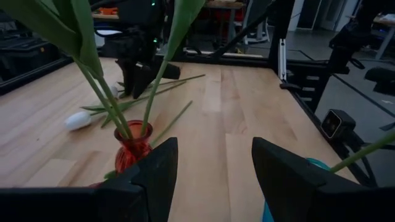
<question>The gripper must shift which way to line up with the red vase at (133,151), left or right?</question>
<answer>left</answer>
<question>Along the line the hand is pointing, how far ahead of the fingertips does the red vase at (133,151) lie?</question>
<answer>0.081 metres</answer>
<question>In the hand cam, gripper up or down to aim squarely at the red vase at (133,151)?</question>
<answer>down</answer>
